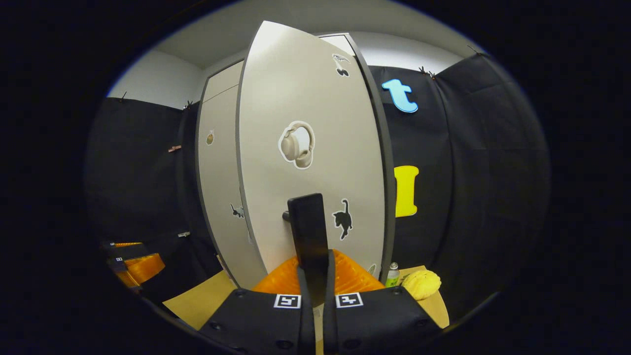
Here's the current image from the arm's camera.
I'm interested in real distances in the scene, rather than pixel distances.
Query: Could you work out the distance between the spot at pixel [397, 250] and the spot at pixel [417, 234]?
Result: Around 14.3cm
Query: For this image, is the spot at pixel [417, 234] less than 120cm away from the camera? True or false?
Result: True
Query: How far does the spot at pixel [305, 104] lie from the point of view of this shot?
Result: Around 13.9cm
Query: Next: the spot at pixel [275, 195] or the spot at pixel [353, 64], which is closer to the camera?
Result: The spot at pixel [275, 195]
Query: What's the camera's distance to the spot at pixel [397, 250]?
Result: Around 68.1cm
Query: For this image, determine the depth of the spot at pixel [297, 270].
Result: Around 9.8cm
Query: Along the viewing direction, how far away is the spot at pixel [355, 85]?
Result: Around 19.4cm
